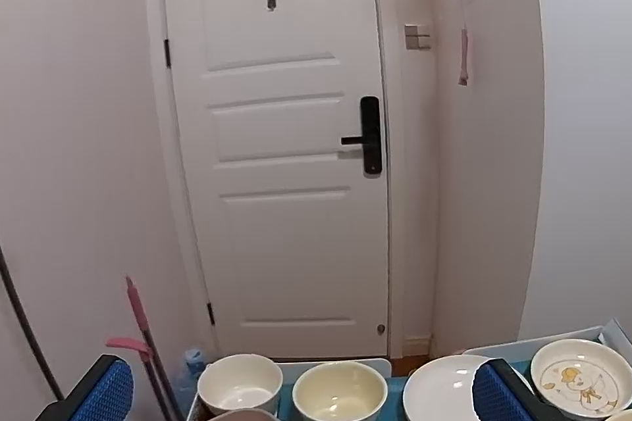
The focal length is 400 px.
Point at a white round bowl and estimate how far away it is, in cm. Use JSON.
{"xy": [240, 385], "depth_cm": 51.2}
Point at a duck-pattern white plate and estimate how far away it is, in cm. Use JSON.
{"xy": [582, 379], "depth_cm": 45.8}
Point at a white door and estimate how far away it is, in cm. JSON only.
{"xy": [278, 106], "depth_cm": 125.8}
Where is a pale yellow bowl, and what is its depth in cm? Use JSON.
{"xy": [339, 400], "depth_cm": 48.7}
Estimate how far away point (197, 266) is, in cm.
150.8
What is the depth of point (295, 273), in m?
1.497
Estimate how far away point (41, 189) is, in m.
0.726
